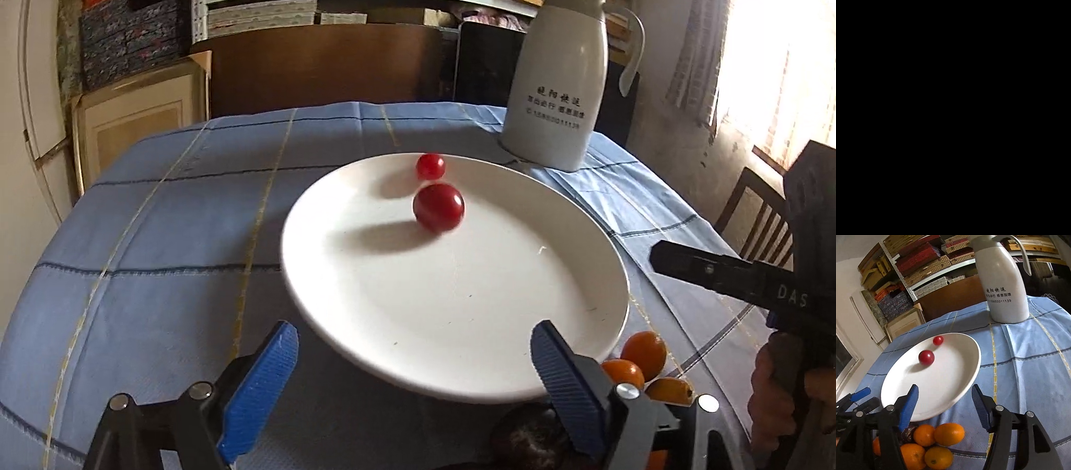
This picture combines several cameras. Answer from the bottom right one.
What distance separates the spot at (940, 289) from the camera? 101.6 cm
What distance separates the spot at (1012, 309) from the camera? 26.8 cm
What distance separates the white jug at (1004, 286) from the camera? 23.5 cm
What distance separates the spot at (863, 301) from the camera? 103.2 cm
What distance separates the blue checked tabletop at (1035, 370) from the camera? 15.7 cm
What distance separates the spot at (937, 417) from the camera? 16.6 cm
